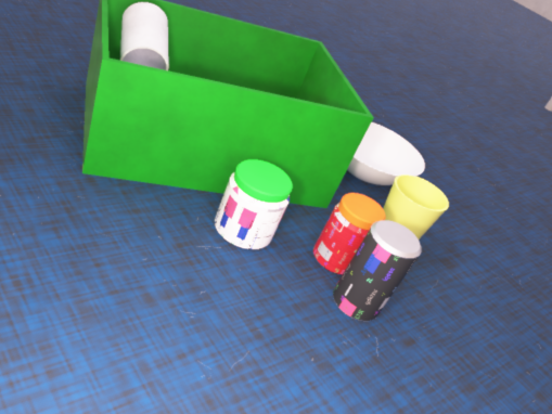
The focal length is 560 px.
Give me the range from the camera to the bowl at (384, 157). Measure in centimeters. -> 109.4
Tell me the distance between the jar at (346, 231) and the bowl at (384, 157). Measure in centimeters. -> 39.9
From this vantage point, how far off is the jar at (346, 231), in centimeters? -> 73.4
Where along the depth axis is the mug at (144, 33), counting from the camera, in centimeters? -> 78.4
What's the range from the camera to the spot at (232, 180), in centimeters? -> 72.5
